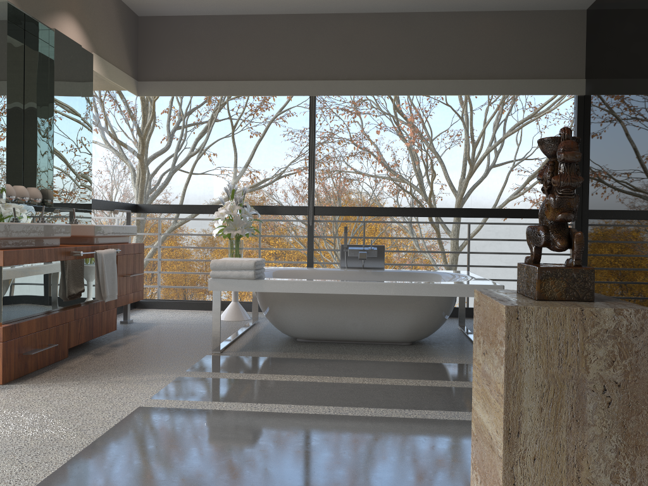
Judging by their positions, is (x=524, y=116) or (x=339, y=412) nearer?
(x=339, y=412)

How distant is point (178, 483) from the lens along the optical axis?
185cm

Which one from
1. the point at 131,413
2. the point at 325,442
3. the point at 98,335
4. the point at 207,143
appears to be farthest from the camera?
the point at 207,143

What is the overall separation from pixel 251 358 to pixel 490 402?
2601 mm

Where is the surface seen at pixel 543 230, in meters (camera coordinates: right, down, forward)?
(0.49, -0.02, 1.25)

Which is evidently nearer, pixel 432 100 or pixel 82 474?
pixel 82 474

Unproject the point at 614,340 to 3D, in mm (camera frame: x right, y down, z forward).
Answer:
(563, 201, 1090)

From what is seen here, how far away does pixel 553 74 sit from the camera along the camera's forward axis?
5.42m

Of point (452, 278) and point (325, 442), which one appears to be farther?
point (452, 278)

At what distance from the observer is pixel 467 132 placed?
18.5 m

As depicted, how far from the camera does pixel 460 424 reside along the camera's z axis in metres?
2.46

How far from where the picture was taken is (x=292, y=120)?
7.76m

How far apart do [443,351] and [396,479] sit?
2.14 m

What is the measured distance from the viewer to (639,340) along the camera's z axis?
1.09m

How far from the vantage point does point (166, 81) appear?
5.71 m

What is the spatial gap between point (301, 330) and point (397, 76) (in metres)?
2.82

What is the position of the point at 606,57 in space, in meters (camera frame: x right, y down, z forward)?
(2.47, -1.58, 4.91)

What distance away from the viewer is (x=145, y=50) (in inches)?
226

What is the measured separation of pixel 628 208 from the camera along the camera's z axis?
4.44 metres

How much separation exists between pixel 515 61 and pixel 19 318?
187 inches

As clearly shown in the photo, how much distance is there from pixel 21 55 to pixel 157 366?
8.45 feet

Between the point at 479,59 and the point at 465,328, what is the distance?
2.63m

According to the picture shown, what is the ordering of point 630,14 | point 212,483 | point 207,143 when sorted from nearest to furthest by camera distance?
point 212,483 < point 630,14 < point 207,143
